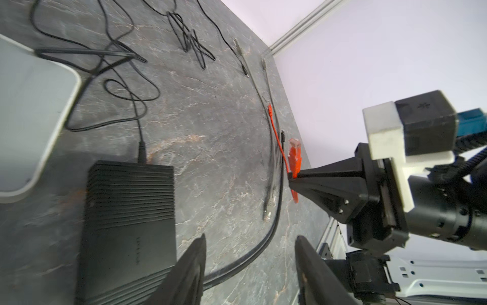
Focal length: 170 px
Operator: Which direction, left or right, aligns the end effector with the black switch seen at <129, 211>?
a: right
b: left
Robot: b: left
Operator: Measured only along the gripper's pointing direction, how far away from the fingertips is the black switch seen at <129, 211>?
a: 1.9 in
b: 2.9 in
c: 4.6 in
d: 1.2 in
Robot: a: 1.9 in
